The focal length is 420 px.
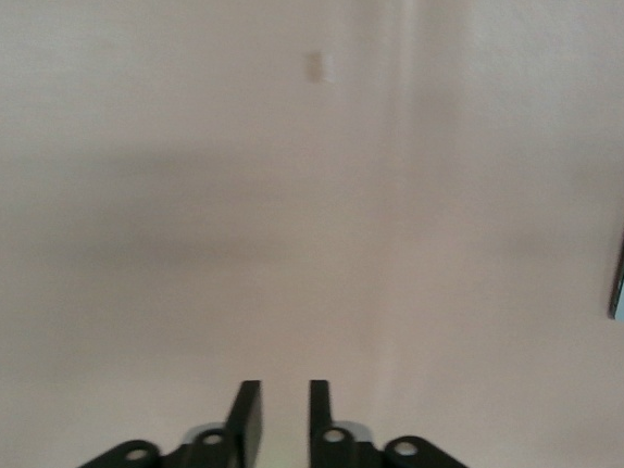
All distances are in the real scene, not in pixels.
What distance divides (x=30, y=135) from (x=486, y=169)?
51.2 centimetres

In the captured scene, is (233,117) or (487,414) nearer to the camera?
(233,117)

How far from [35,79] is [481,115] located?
18.88 inches

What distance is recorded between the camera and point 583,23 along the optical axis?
42.3 cm

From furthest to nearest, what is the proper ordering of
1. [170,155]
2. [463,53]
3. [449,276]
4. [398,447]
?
[449,276] → [170,155] → [463,53] → [398,447]

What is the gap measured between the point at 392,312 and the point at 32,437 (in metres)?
0.569

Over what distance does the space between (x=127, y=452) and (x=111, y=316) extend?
0.492 m

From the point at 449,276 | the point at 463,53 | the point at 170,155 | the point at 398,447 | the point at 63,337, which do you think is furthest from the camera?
the point at 63,337

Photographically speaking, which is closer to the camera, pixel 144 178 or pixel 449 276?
pixel 144 178

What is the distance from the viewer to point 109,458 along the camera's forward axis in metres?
0.107

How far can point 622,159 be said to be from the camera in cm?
46.7

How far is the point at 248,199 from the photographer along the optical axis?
491 millimetres

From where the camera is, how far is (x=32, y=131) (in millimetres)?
470

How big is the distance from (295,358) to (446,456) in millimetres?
474

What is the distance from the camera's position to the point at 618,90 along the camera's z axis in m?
0.443

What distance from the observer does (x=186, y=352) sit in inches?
22.16

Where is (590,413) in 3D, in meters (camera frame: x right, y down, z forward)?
(0.395, 0.254, 0.584)

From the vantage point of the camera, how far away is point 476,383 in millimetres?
571

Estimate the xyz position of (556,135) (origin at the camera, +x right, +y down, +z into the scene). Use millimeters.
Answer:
(266, -108, 459)

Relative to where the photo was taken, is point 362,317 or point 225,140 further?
point 362,317

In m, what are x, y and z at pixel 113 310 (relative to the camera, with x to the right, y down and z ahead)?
(-0.259, 0.099, 0.544)

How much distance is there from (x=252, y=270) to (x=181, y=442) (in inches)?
12.13

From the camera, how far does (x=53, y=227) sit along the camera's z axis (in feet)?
1.664
